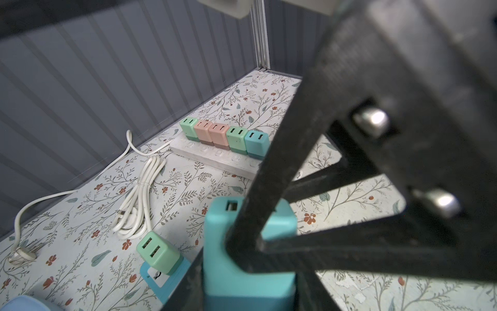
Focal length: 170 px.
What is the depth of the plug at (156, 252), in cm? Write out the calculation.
True span: about 5.6 cm
Edges: (141, 240), (176, 268)
Apparent span = sqrt((176 - 141)^2 + (268 - 240)^2) = 45 px
Depth = focal length * true span / apparent span = 170 * 5.6 / 45 = 21.2 cm
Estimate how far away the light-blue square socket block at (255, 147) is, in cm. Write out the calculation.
True span: about 4.9 cm
Edges: (252, 157), (260, 131)
Apparent span = sqrt((260 - 252)^2 + (157 - 131)^2) = 27 px
Depth = focal length * true span / apparent span = 170 * 4.9 / 27 = 30.9 cm
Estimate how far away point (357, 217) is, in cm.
26.4
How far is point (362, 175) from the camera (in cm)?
9.9
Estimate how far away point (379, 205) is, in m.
0.269
